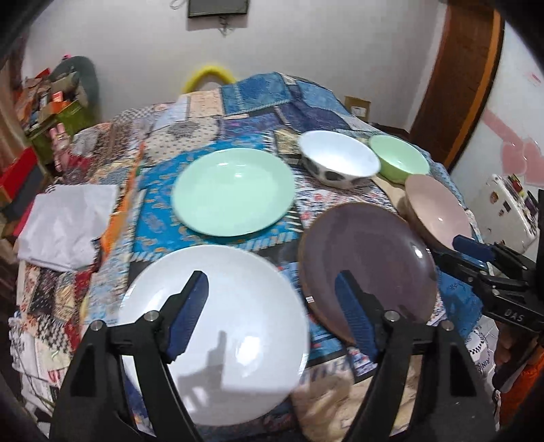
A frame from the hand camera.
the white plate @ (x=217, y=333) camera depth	17.9 cm
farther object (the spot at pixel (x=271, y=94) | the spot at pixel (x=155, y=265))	The spot at pixel (x=271, y=94)
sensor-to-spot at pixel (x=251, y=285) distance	21.1 cm
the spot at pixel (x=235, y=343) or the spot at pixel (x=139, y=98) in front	The spot at pixel (x=235, y=343)
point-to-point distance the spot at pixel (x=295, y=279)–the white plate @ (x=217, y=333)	10.2 cm
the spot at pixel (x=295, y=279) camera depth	22.4 cm
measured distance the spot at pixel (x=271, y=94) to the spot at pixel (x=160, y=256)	70.0 cm
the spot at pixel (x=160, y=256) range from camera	22.9 cm
